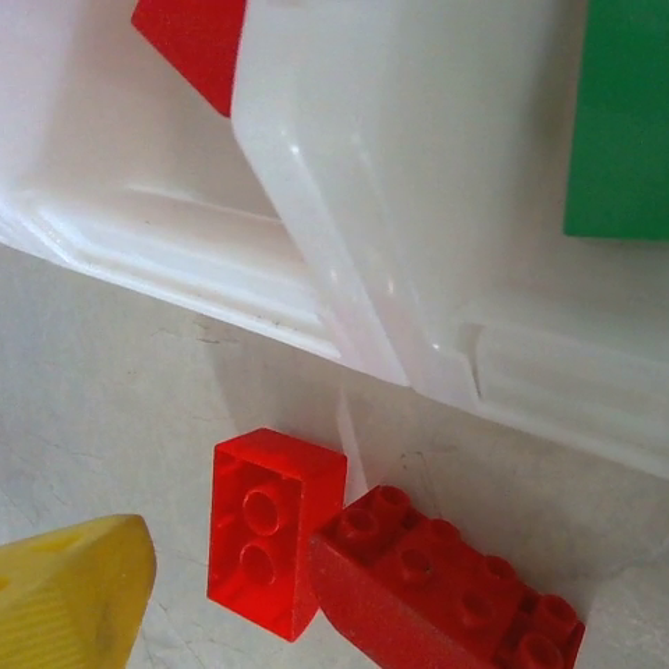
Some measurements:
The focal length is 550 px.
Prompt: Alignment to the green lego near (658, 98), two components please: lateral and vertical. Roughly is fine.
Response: I'd say 0.04 metres to the right and 0.07 metres up.

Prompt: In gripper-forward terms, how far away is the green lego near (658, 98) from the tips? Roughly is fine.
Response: I'd say 0.02 metres.

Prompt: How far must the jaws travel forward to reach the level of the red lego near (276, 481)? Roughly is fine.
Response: 0.04 metres in the pointing direction.

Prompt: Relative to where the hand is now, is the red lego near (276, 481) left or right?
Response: Left, as far as I can tell.

